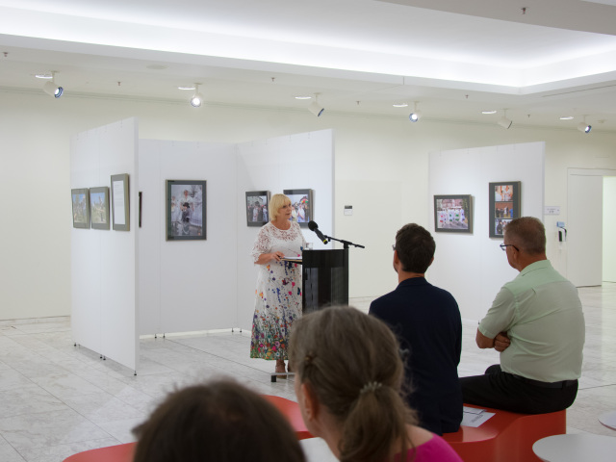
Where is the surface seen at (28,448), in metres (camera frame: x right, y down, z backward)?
(-2.08, 1.61, -5.13)

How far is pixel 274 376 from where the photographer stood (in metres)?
7.09

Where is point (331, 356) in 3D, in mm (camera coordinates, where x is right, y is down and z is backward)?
(54, 287, -1586)

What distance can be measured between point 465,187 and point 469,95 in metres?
1.42

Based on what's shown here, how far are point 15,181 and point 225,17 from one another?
4606mm

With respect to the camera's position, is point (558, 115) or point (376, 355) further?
point (558, 115)

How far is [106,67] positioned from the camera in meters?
8.32

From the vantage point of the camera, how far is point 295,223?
7.31 metres

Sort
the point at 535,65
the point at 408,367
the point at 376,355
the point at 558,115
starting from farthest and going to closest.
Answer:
the point at 558,115, the point at 535,65, the point at 408,367, the point at 376,355

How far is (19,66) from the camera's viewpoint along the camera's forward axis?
8.55 m

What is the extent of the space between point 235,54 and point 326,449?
6.39 meters

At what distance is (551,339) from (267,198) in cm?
545

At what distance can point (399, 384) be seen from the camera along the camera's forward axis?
163 centimetres

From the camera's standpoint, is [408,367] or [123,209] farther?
[123,209]

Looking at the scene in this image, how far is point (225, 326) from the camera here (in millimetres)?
9746

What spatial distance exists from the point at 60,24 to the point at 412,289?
5.86 m

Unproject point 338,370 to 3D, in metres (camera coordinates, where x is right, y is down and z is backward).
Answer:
(0.07, 0.32, -1.58)

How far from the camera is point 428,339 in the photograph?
3390mm

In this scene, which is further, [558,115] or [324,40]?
[558,115]

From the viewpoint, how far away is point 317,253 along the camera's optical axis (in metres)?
6.44

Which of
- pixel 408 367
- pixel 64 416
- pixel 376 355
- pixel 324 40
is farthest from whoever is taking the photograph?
pixel 324 40

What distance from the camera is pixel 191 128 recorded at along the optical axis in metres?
11.4

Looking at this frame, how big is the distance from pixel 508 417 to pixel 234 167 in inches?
250
